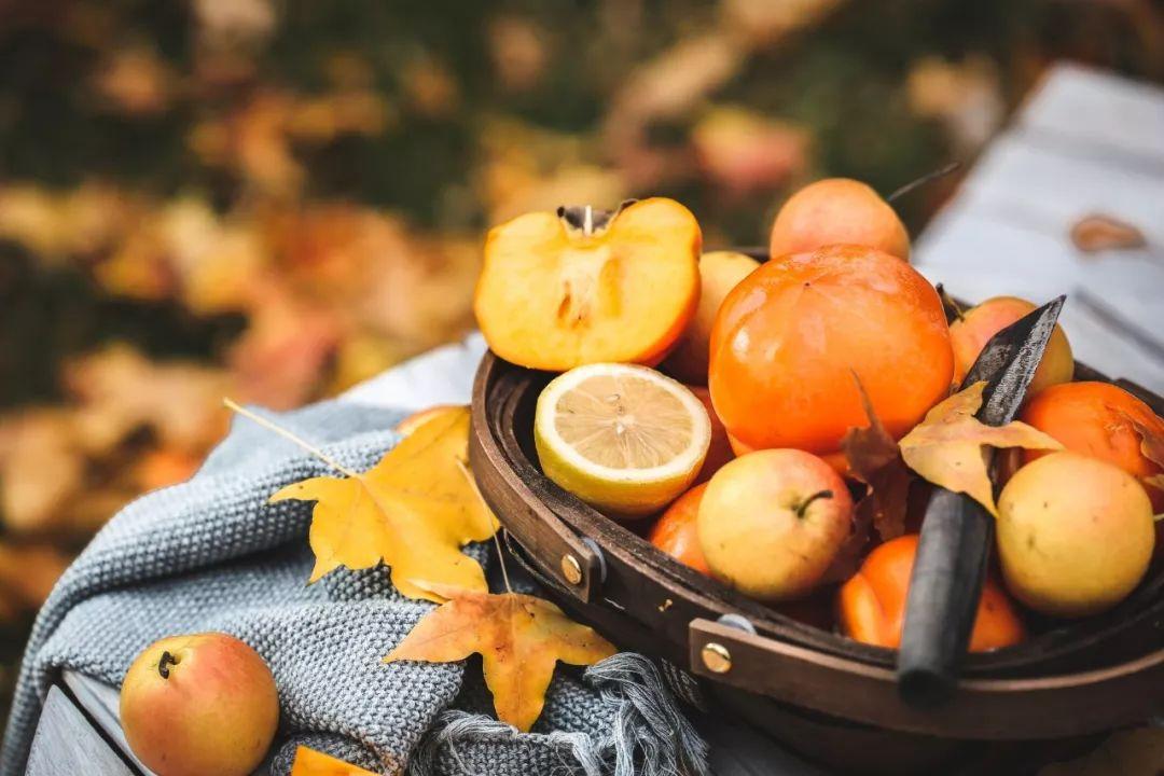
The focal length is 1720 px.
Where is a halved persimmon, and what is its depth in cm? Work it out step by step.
Pixel: (591, 283)
Edge pixels: (474, 309), (697, 261)
Span in pixels = sqrt((697 - 474)**2 + (309 - 261)**2) = 228 px
Physical span ~ 8.7 cm
Distance = focal length * physical span / span in pixels = 1720 * 8.7 / 228 = 65.6 cm
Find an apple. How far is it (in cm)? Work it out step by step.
Pixel: (1074, 535)
Edge pixels: (1070, 617), (1077, 453)
Span in pixels = sqrt((1077 - 1070)**2 + (617 - 453)**2) = 164 px
Physical span ~ 5.2 cm
Distance = focal length * physical span / span in pixels = 1720 * 5.2 / 164 = 54.5 cm
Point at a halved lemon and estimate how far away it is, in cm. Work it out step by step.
Pixel: (622, 437)
Edge pixels: (536, 415), (703, 455)
Span in pixels = sqrt((703 - 536)**2 + (455 - 415)**2) = 172 px
Physical span ~ 6.1 cm
Distance = focal length * physical span / span in pixels = 1720 * 6.1 / 172 = 61.0 cm
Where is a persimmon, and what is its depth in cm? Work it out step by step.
Pixel: (826, 350)
Edge pixels: (709, 383), (944, 316)
Span in pixels = sqrt((944 - 709)**2 + (383 - 316)**2) = 244 px
Physical span ~ 8.3 cm
Distance = focal length * physical span / span in pixels = 1720 * 8.3 / 244 = 58.5 cm
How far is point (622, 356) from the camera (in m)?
0.642
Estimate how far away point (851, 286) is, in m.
0.587
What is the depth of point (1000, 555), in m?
0.554
